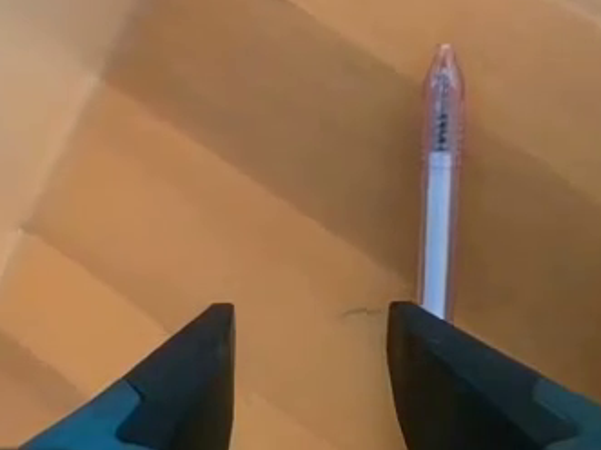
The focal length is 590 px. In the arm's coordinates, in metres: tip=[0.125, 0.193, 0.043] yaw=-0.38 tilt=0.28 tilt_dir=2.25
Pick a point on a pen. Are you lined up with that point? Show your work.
Pen: pixel (436, 187)
Going straight down, the gripper lands at: (351, 251)
Error right in the picture ≈ 0.021 m
Error up in the picture ≈ 0.019 m
Picture right, in the arm's axes = (cos(yaw), sin(yaw)) = (cos(-0.38), sin(-0.38)) = (0.929, -0.371)
Picture up, in the arm's axes = (-sin(yaw), cos(yaw)) = (0.371, 0.929)
Move = error right × picture right + error up × picture up = 0.021 × (0.929, -0.371) + 0.019 × (0.371, 0.929) = (0.027, 0.010) m
New position = tip + move = (0.125, 0.193) + (0.027, 0.010) = (0.152, 0.203) m
Length of the move = √(0.027² + 0.010²) = 0.029 m
Lined up (within 0.02 m)? 0.029 ≥ 0.02, so no
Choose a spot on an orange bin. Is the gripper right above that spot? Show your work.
Orange bin: pixel (33, 171)
Going straight down, the gripper lands at: (351, 251)
Error right in the picture ≈ -0.095 m
Error up in the picture ≈ 0.019 m
Picture right, in the arm's axes = (cos(yaw), sin(yaw)) = (cos(-0.38), sin(-0.38)) = (0.929, -0.371)
Picture up, in the arm's axes = (-sin(yaw), cos(yaw)) = (0.371, 0.929)
Move = error right × picture right + error up × picture up = -0.095 × (0.929, -0.371) + 0.019 × (0.371, 0.929) = (-0.081, 0.053) m
New position = tip + move = (0.125, 0.193) + (-0.081, 0.053) = (0.044, 0.246) m
Length of the move = √((-0.081)² + 0.053²) = 0.097 m
Lined up (within 0.02 m)? 0.097 ≥ 0.02, so no
